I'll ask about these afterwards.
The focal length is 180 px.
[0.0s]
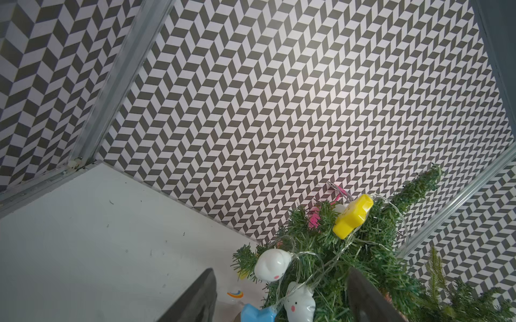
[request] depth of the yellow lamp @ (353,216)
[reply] 20 cm
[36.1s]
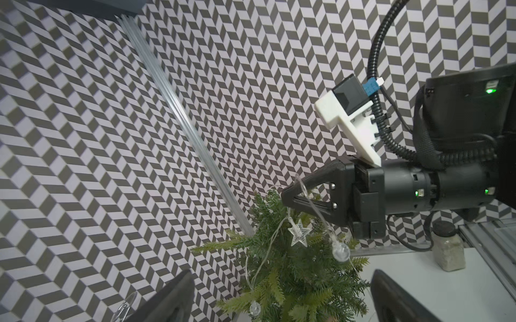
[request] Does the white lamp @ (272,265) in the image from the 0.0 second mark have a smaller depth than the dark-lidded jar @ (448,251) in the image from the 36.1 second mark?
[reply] Yes
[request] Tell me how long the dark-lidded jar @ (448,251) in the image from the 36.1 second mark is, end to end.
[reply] 11 cm
